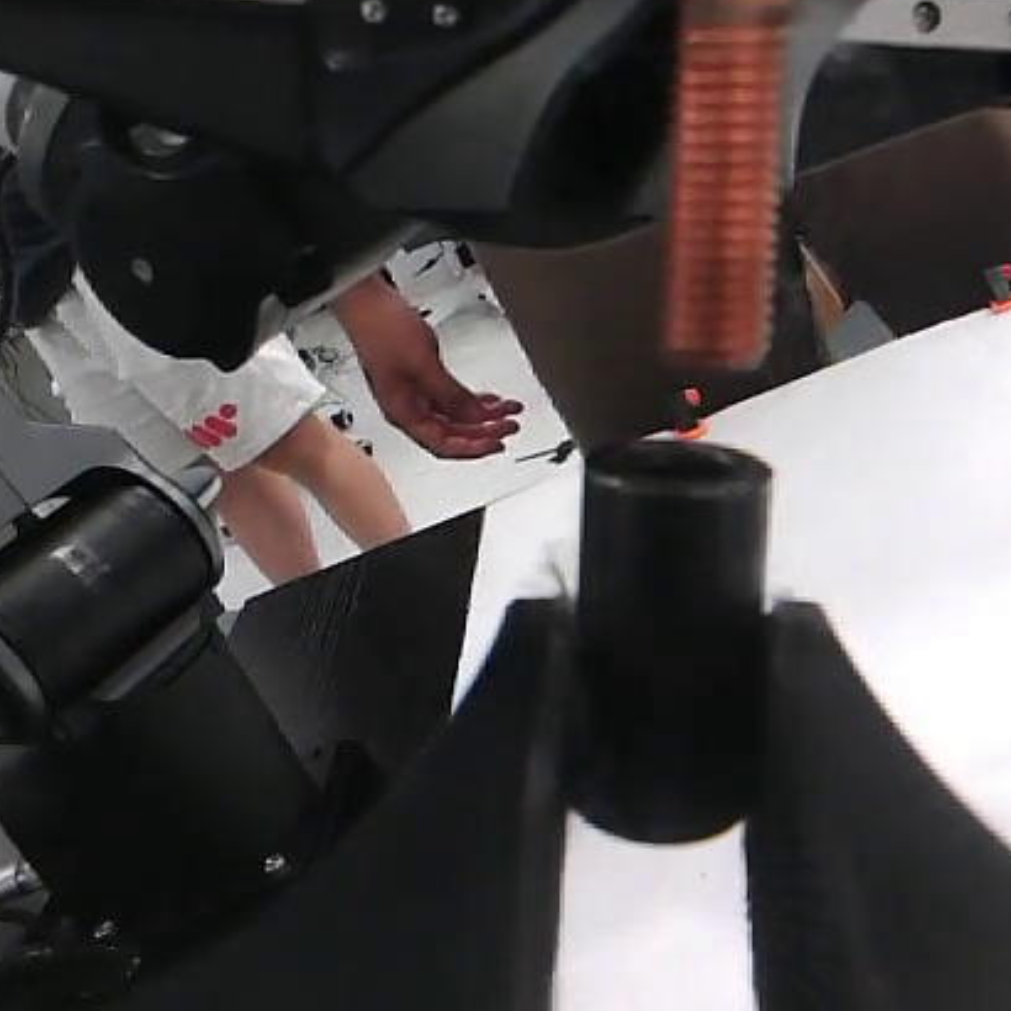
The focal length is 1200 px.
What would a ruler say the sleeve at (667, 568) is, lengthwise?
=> around 3.6 cm
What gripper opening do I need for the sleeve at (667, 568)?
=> around 1.7 cm
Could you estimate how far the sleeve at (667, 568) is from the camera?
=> around 10.7 cm
